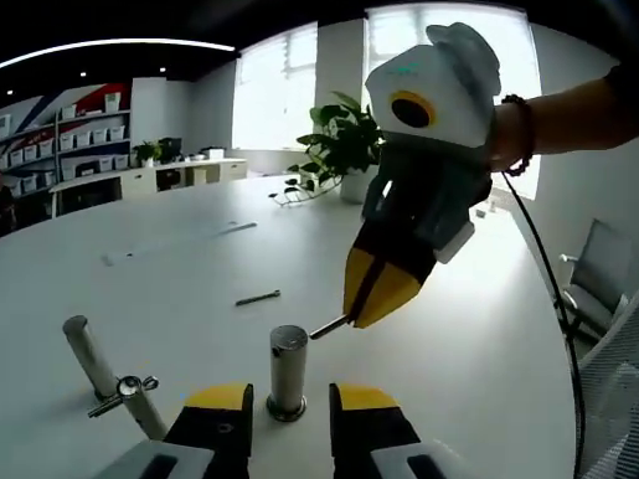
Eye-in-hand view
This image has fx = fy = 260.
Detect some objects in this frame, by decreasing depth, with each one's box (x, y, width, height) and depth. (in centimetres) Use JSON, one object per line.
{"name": "white storage box", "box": [93, 128, 15, 16], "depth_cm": 353.5}
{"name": "white storage box", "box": [104, 92, 18, 21], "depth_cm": 345.3}
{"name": "green potted plant", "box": [270, 92, 112, 112], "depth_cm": 69.3}
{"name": "metal cylinder", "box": [267, 325, 42, 97], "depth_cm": 14.6}
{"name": "metal cylinder", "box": [62, 315, 56, 86], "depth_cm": 11.9}

